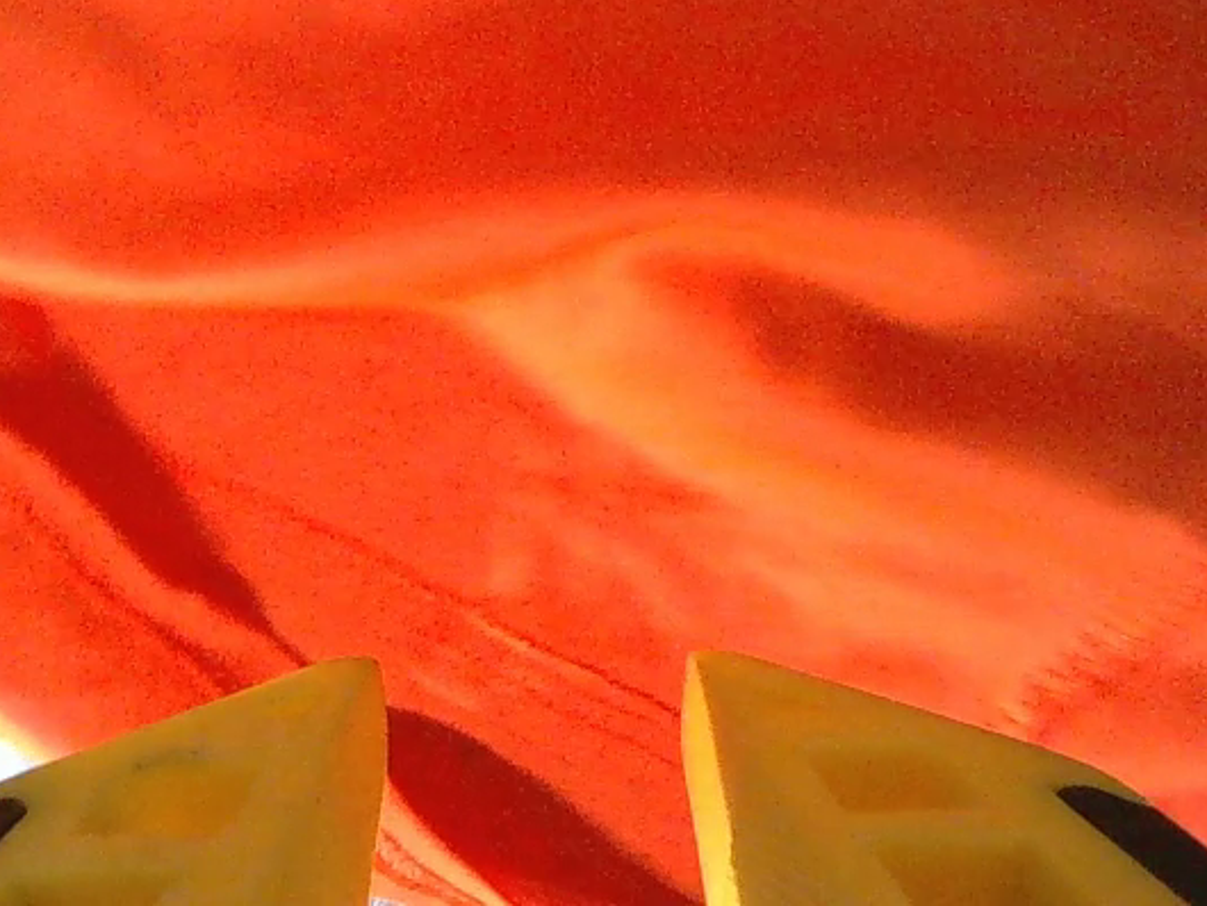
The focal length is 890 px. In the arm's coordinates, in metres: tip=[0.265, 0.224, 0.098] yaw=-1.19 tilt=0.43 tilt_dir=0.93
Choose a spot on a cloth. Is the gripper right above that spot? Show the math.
Cloth: pixel (518, 269)
Spot straight below the gripper: (627, 506)
Gap right in the picture ≈ -0.018 m
Gap up in the picture ≈ 0.046 m
Picture right, in the arm's axes = (cos(yaw), sin(yaw)) = (cos(-1.19), sin(-1.19)) = (0.372, -0.928)
Picture up, in the arm's axes = (-sin(yaw), cos(yaw)) = (0.928, 0.372)
Move = gap right · picture right + gap up · picture up = -0.018 · (0.372, -0.928) + 0.046 · (0.928, 0.372) = (0.036, 0.034) m
New position = tip + move = (0.265, 0.224) + (0.036, 0.034) = (0.301, 0.258) m
Length of the move = √(0.036² + 0.034²) = 0.050 m
Lined up (within 0.02 m)? 0.050 ≥ 0.02, so no
